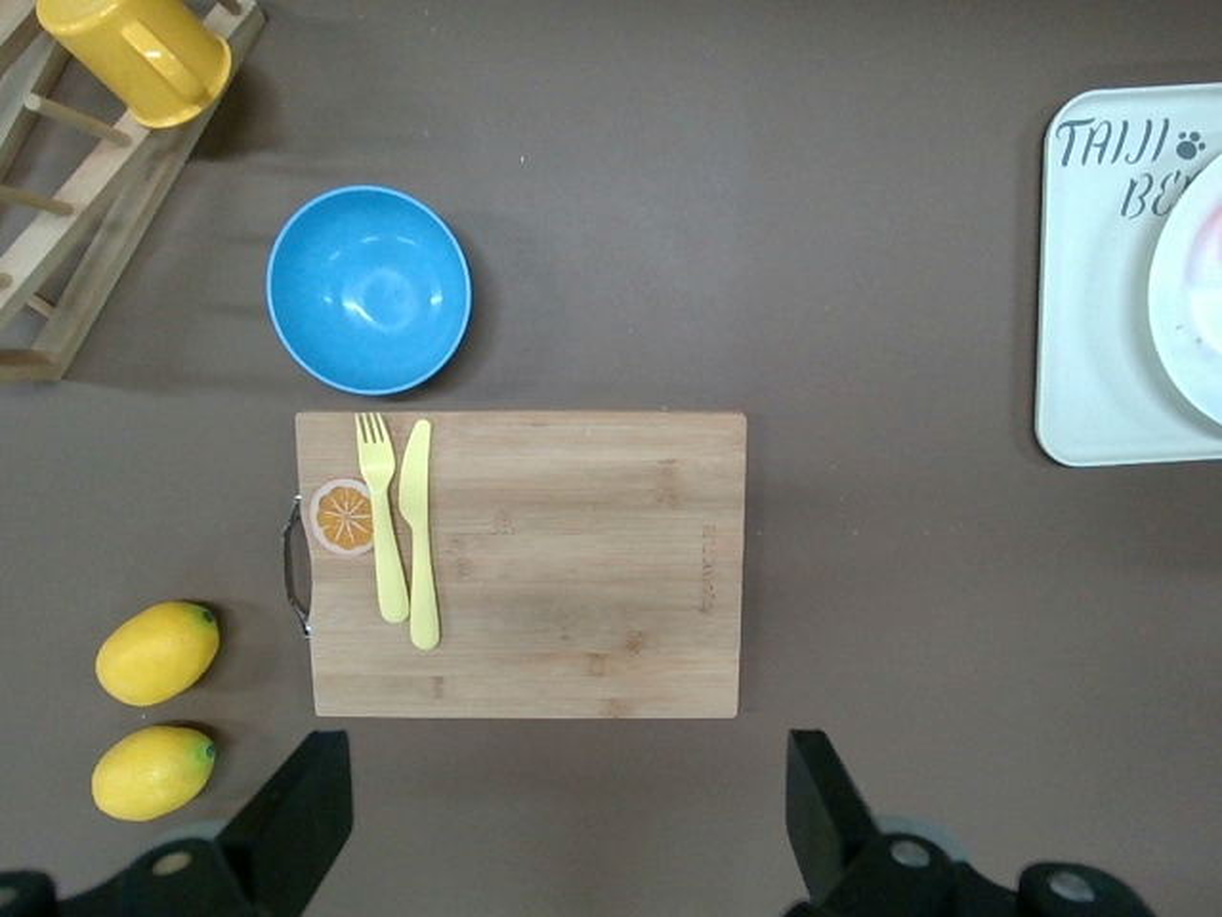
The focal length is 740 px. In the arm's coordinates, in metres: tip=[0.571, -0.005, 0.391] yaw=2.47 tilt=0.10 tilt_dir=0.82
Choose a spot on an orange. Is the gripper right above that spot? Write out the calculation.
Orange: pixel (340, 514)
Spot straight below the gripper: (606, 455)
Gap right in the image ≈ -0.197 m
Gap up in the image ≈ -0.039 m
Image right, in the arm's axes = (cos(yaw), sin(yaw)) = (cos(2.47), sin(2.47)) = (-0.783, 0.622)
Image up, in the arm's axes = (-sin(yaw), cos(yaw)) = (-0.622, -0.783)
Move = gap right × image right + gap up × image up = -0.197 × (-0.783, 0.622) + (-0.039) × (-0.622, -0.783) = (0.179, -0.092) m
Target = tip + move = (0.571, -0.005) + (0.179, -0.092) = (0.750, -0.097) m
Distance to move = √(0.179² + (-0.092)²) = 0.201 m
Lined up (within 0.02 m)? 0.201 ≥ 0.02, so no
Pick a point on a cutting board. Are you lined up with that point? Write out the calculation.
Cutting board: pixel (587, 530)
Spot straight below the gripper: (606, 455)
Gap right in the image ≈ -0.016 m
Gap up in the image ≈ -0.056 m
Image right, in the arm's axes = (cos(yaw), sin(yaw)) = (cos(2.47), sin(2.47)) = (-0.783, 0.622)
Image up, in the arm's axes = (-sin(yaw), cos(yaw)) = (-0.622, -0.783)
Move = gap right × image right + gap up × image up = -0.016 × (-0.783, 0.622) + (-0.056) × (-0.622, -0.783) = (0.047, 0.034) m
Target = tip + move = (0.571, -0.005) + (0.047, 0.034) = (0.618, 0.029) m
Distance to move = √(0.047² + 0.034²) = 0.058 m
Lined up (within 0.02 m)? 0.058 ≥ 0.02, so no
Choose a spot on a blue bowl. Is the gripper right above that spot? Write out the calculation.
Blue bowl: pixel (367, 268)
Spot straight below the gripper: (606, 455)
Gap right in the image ≈ -0.163 m
Gap up in the image ≈ 0.136 m
Image right, in the arm's axes = (cos(yaw), sin(yaw)) = (cos(2.47), sin(2.47)) = (-0.783, 0.622)
Image up, in the arm's axes = (-sin(yaw), cos(yaw)) = (-0.622, -0.783)
Move = gap right × image right + gap up × image up = -0.163 × (-0.783, 0.622) + 0.136 × (-0.622, -0.783) = (0.043, -0.208) m
Target = tip + move = (0.571, -0.005) + (0.043, -0.208) = (0.614, -0.213) m
Distance to move = √(0.043² + (-0.208)²) = 0.212 m
Lined up (within 0.02 m)? 0.212 ≥ 0.02, so no
